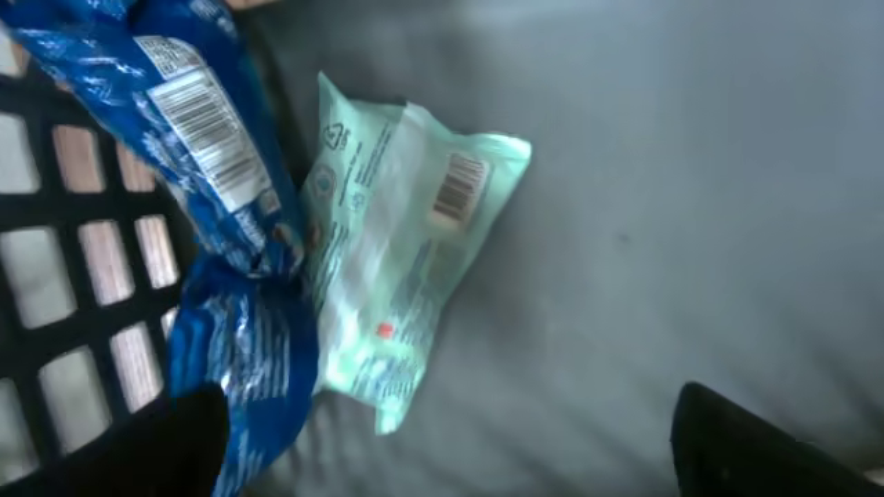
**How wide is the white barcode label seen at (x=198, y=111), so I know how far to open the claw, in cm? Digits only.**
1.7

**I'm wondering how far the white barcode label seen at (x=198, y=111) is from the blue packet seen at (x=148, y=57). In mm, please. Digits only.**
16

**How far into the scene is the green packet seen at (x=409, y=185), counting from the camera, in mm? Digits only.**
158

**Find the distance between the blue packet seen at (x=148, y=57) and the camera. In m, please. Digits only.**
0.111

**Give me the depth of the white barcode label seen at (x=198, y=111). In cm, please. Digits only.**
12.0

